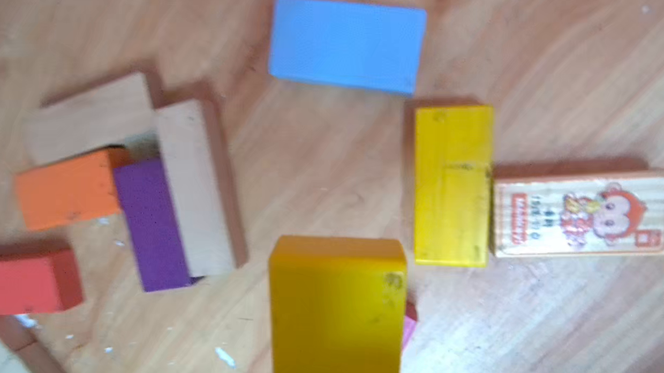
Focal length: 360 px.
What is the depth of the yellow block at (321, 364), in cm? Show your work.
True size ≈ 2.7 cm
Endpoints: (273, 363), (398, 367)
Size in the image = √((398 - 273)² + (367 - 363)²) = 125 px
Distance = focal length · true size / size in the image = 360 · 2.7 / 125 = 7.8 cm
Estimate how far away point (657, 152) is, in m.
0.14
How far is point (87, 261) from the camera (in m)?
0.21
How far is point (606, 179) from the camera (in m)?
0.13
